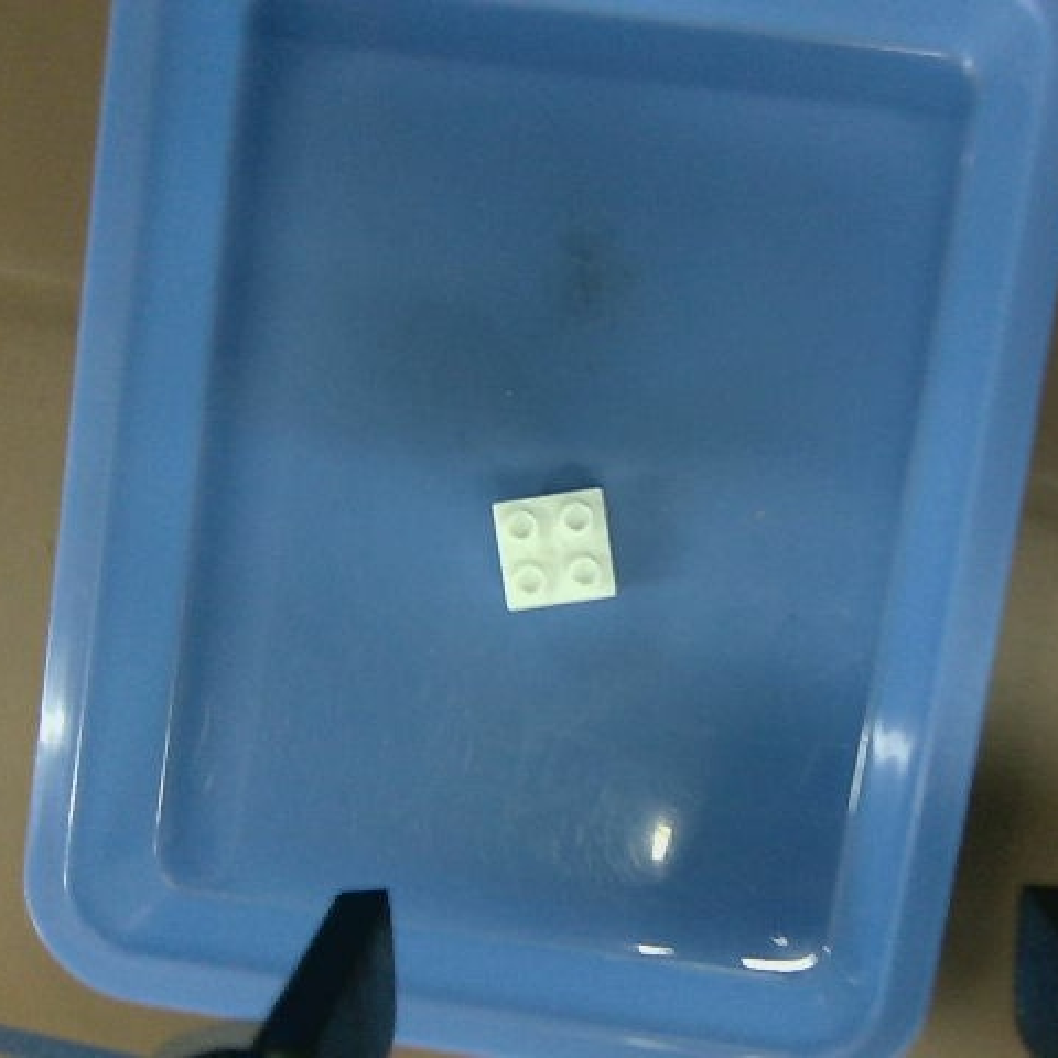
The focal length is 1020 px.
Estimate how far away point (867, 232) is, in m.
0.321
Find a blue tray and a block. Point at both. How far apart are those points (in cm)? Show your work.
Blue tray: at (699, 258), depth ≈ 32.2 cm
Block: at (552, 538), depth ≈ 30.7 cm
Difference in the image plane ≈ 9.9 cm
Depth difference = 32.2 - 30.7 = 1.5 cm
Total distance = √(difference in the image plane² + depth difference²) = √(9.9² + 1.5²) = 10.0 cm
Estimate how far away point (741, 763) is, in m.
0.331
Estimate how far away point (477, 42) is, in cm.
31.9
